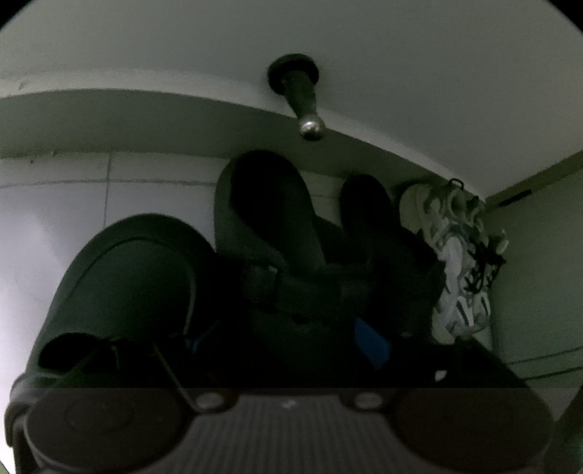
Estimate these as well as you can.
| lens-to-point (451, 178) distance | 37.1 centimeters |
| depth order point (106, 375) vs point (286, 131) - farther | point (286, 131) |
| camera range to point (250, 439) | 4.7 centimeters |
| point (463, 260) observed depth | 33.0 centimeters |
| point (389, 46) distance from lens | 16.5 centimeters |
